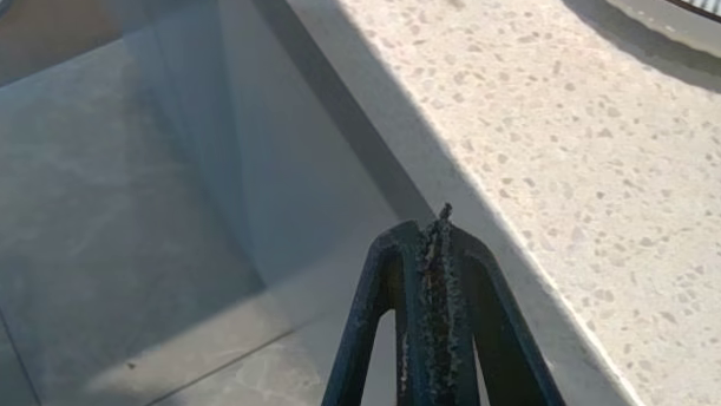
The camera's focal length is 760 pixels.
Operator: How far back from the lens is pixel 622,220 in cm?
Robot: 22.6 cm
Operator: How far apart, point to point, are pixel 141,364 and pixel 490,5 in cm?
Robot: 87.2 cm
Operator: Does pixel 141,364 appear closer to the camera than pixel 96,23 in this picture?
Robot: yes
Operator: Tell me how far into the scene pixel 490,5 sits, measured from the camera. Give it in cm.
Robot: 26.3 cm
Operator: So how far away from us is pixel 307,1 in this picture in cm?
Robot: 29.1 cm
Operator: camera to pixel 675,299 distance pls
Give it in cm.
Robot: 21.4 cm
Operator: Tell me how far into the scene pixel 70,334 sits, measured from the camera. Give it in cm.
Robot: 102.3 cm
